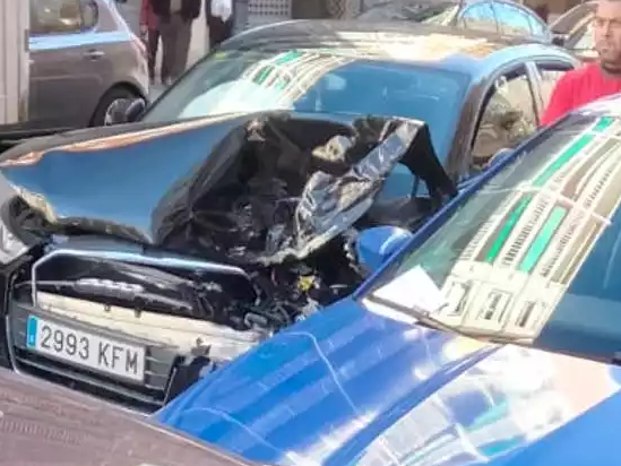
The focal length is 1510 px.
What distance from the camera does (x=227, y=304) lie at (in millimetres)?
4924

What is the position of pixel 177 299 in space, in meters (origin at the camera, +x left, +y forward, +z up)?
(0.44, 4.90, -0.22)

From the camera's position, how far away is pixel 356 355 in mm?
3732

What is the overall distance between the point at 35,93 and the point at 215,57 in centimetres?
593

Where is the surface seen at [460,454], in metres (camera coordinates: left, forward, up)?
(-0.32, 3.20, -0.47)

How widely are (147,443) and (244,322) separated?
3.09 metres

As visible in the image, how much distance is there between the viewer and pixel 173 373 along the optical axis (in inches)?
187

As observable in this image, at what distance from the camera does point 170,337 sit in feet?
16.0

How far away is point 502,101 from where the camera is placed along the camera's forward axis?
659 cm

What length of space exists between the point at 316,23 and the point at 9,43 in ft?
6.32

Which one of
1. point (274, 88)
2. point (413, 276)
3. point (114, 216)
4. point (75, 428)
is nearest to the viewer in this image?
point (75, 428)

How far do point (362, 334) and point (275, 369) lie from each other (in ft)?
0.91

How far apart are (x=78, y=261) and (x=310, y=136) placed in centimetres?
116

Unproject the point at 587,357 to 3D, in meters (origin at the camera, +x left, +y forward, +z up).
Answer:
(-0.67, 3.66, -0.30)

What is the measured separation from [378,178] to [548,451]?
2380 mm

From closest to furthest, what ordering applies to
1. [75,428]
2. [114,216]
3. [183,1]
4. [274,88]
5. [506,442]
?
[75,428] < [506,442] < [114,216] < [274,88] < [183,1]

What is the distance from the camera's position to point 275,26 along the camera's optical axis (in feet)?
23.9

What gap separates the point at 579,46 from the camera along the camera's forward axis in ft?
53.1

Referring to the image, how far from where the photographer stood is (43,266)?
5.16 metres

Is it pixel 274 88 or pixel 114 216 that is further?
pixel 274 88

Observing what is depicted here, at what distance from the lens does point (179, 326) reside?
4874 mm

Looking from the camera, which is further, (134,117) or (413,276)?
(134,117)

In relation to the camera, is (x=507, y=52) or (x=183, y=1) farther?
(x=183, y=1)
